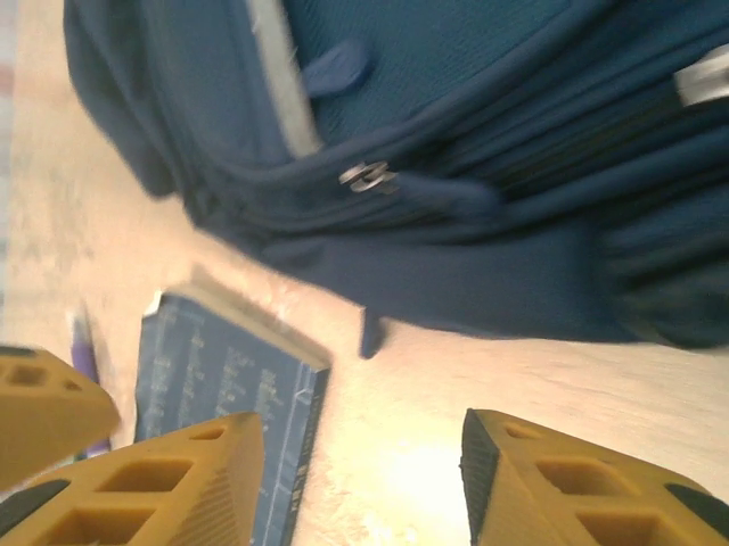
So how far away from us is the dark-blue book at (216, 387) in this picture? Maybe 24.7 centimetres.
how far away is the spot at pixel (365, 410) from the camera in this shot That's 19.8 centimetres.
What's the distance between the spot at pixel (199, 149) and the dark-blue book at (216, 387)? That's roughly 13.9 centimetres.
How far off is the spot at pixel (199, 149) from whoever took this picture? Approximately 16.3 centimetres.
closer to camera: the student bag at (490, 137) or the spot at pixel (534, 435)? The spot at pixel (534, 435), it seems.
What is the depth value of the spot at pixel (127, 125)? The depth is 19.5 centimetres.
